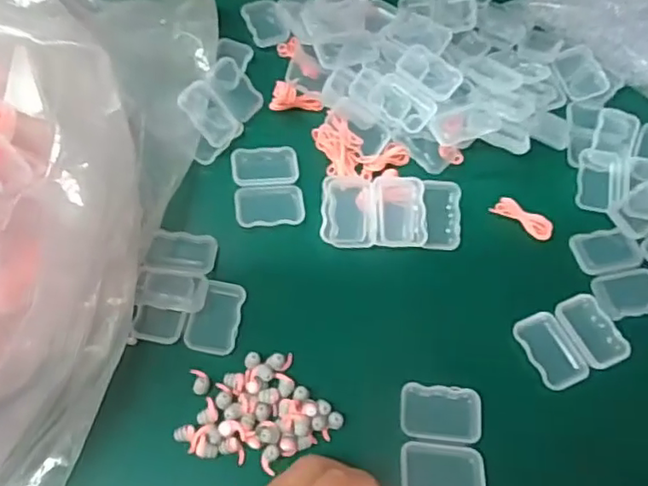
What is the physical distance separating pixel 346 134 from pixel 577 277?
8.97 inches

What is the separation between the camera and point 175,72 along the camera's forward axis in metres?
0.517

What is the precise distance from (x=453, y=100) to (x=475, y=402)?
0.274 m

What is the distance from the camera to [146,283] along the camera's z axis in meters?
0.446

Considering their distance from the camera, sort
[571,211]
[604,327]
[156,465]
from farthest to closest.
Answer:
[571,211], [604,327], [156,465]

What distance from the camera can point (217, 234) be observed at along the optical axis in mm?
483

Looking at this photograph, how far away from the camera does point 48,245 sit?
29.5 centimetres

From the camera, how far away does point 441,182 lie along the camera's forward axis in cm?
51.1

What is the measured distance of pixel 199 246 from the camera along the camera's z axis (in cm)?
47.3

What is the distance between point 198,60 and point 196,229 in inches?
6.37

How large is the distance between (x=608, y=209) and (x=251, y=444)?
0.363 metres

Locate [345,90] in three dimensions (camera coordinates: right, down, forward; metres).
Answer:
(0.019, -0.136, 0.540)

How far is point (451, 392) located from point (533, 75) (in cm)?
32.8

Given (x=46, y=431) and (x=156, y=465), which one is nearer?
(x=46, y=431)

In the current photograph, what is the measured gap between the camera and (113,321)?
38.4 centimetres

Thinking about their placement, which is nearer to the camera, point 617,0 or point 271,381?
point 271,381

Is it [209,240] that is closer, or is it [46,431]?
[46,431]

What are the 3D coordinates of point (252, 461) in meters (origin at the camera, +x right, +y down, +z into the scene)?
(-0.048, 0.147, 0.403)

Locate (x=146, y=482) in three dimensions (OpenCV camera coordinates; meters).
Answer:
(-0.116, 0.156, 0.387)

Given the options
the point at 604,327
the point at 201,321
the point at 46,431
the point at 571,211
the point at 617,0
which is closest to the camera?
the point at 46,431

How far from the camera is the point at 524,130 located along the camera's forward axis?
55.0cm

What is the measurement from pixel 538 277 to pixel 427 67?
21.1cm

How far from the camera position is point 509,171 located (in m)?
0.547
